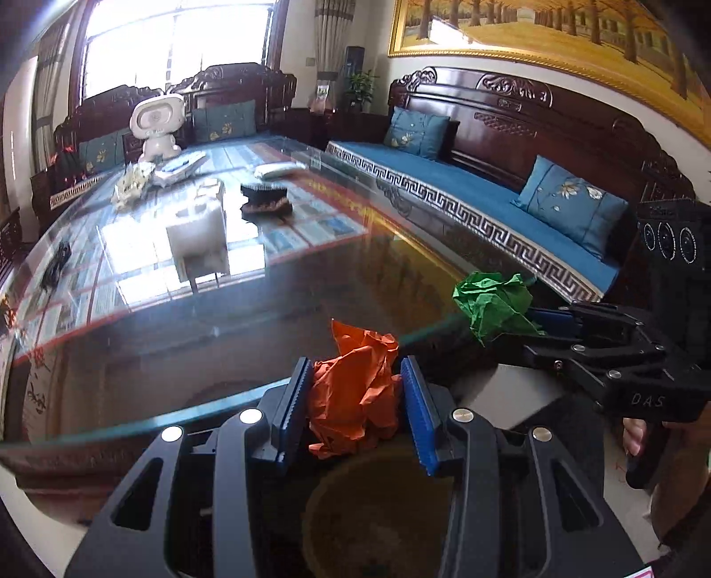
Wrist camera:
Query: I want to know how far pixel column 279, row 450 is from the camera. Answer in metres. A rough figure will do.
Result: Depth: 0.07 metres.
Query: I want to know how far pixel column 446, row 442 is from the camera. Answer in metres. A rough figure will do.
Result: Depth: 0.07 metres.
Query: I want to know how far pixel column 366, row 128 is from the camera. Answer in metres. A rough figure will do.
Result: Depth: 1.70 metres.
